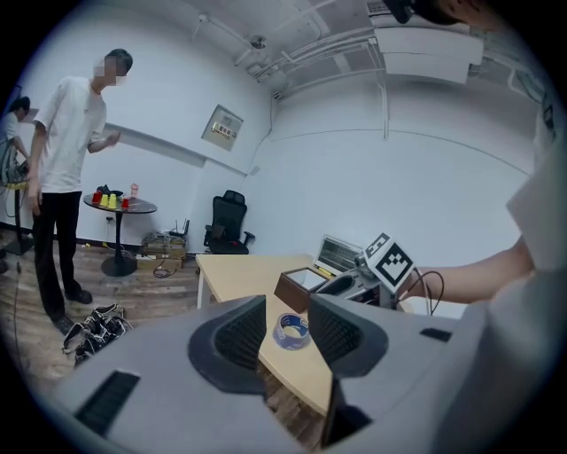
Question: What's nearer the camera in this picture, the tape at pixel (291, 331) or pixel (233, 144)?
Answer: The tape at pixel (291, 331).

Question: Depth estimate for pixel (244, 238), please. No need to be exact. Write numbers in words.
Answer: One hundred ninety-four centimetres.

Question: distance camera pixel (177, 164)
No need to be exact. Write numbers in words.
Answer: One hundred thirty-three centimetres.

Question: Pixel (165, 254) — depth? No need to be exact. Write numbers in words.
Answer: One hundred twenty-nine centimetres.

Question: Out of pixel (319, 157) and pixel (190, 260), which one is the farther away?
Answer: Pixel (190, 260).

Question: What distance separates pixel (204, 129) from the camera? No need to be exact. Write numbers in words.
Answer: One hundred thirty-five centimetres.

